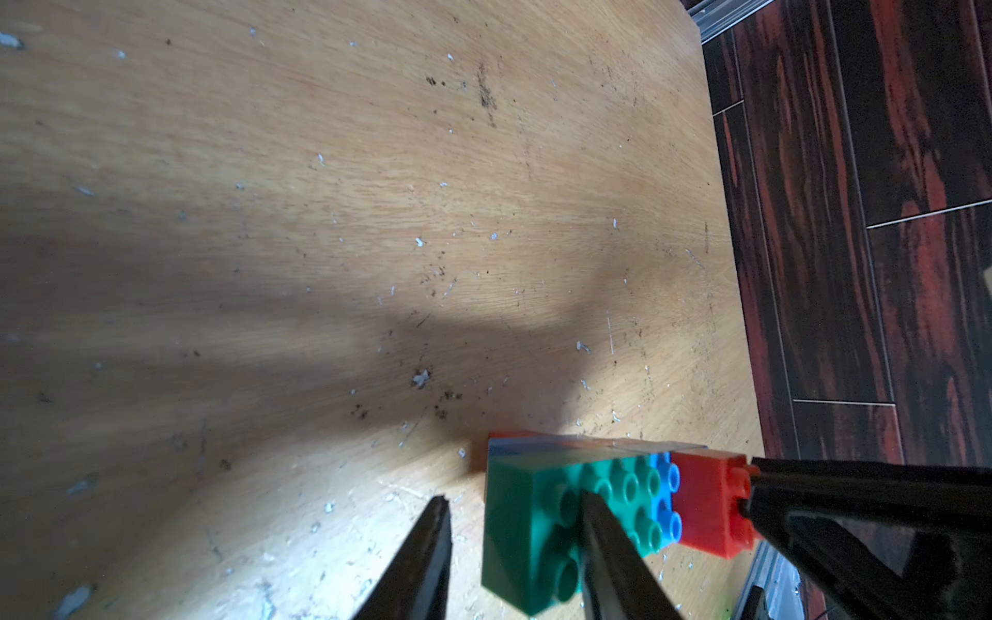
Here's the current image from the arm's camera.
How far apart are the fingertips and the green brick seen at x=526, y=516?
14 millimeters
